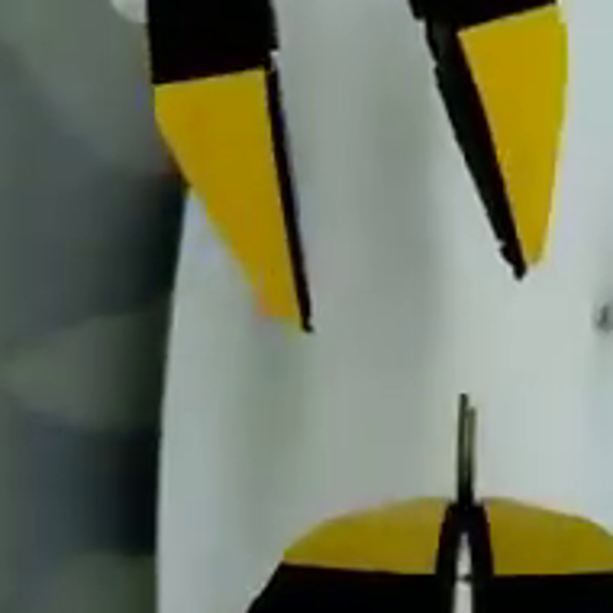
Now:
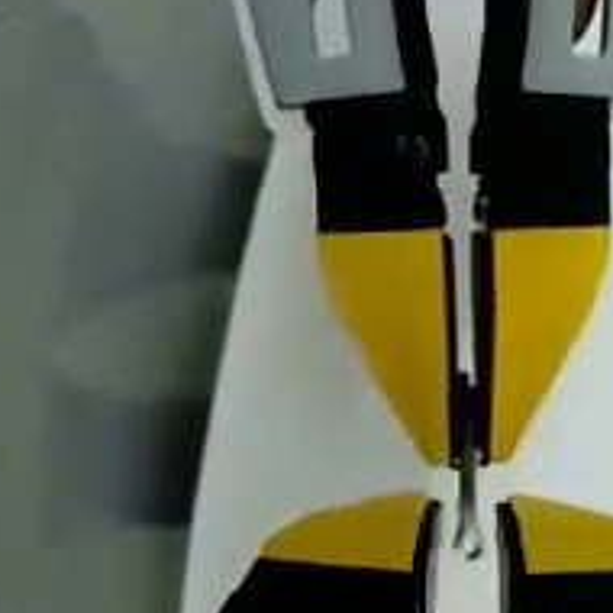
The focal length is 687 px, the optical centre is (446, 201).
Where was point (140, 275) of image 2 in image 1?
[77, 288]
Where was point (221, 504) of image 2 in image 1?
[182, 508]
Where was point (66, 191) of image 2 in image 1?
out of view
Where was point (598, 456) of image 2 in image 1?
[552, 413]
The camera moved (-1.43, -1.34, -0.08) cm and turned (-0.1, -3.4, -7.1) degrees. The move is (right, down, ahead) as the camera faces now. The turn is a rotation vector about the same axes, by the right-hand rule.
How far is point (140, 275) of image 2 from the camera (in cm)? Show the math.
In image 1: (77, 288)
Lens distortion: too large to triangulate
Estimated depth: about 26.4 cm
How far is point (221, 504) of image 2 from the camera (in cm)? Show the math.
In image 1: (182, 508)
Lens distortion: too large to triangulate
Estimated depth: about 24.5 cm
